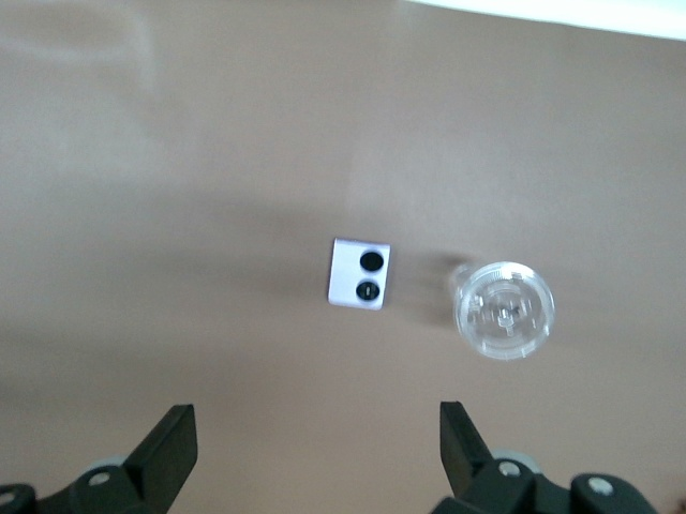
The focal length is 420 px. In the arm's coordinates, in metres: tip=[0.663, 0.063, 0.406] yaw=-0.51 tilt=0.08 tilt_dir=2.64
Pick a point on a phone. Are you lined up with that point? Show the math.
Phone: at (358, 275)
Where the gripper would land: (358, 268)
Offset right in the image ≈ 0.000 m
Offset up in the image ≈ -0.010 m
Image right, in the arm's axes = (cos(yaw), sin(yaw)) = (cos(-0.51), sin(-0.51)) = (0.873, -0.488)
Image up, in the arm's axes = (-sin(yaw), cos(yaw)) = (0.488, 0.873)
Move = offset right × image right + offset up × image up = 0.000 × (0.873, -0.488) + (-0.010) × (0.488, 0.873) = (-0.005, -0.009) m
New position = tip + move = (0.663, 0.063) + (-0.005, -0.009) = (0.658, 0.054) m
Distance to move = √((-0.005)² + (-0.009)²) = 0.010 m
Lined up (within 0.02 m)? 0.010 < 0.02, so yes
